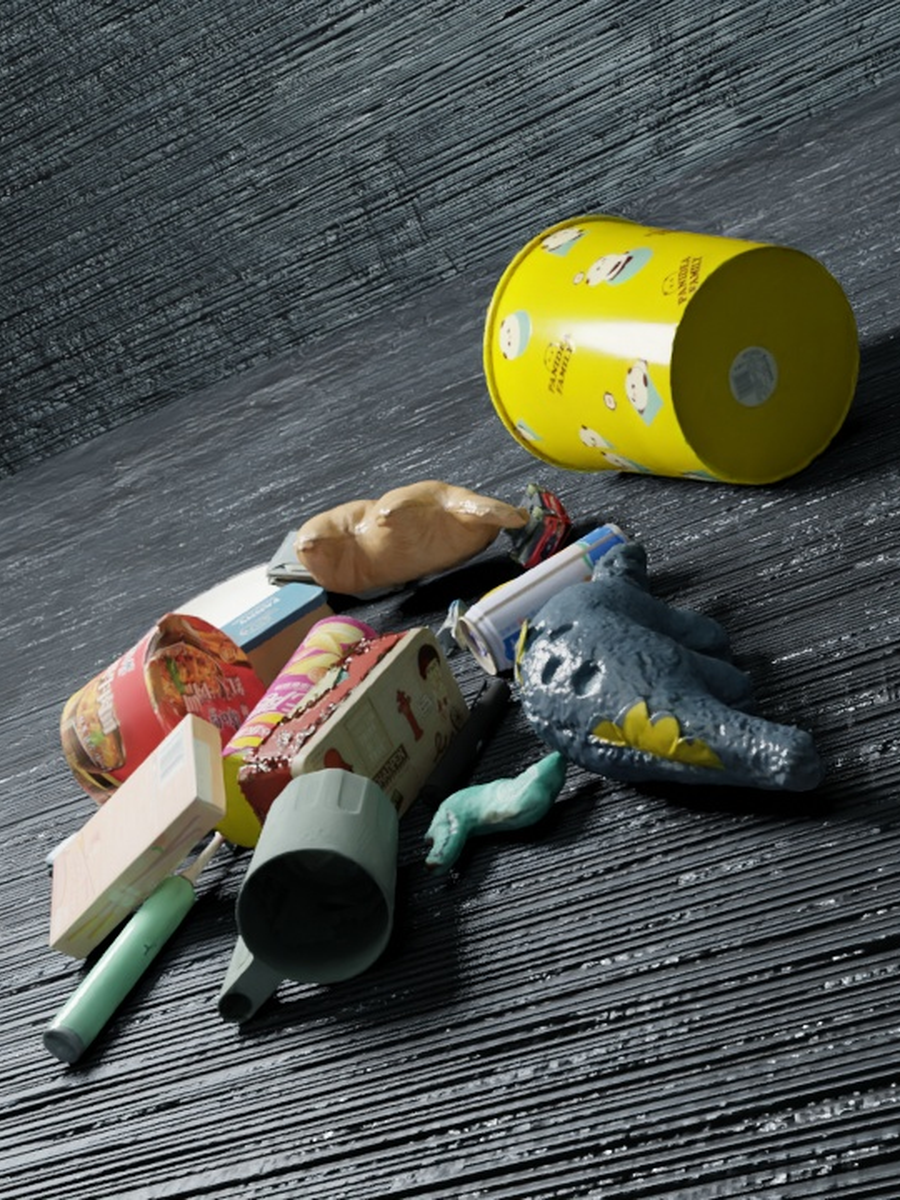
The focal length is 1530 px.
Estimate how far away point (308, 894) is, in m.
0.82
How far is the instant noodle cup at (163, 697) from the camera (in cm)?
114.9
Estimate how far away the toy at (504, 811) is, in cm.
88.8
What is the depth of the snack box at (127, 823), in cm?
99.7
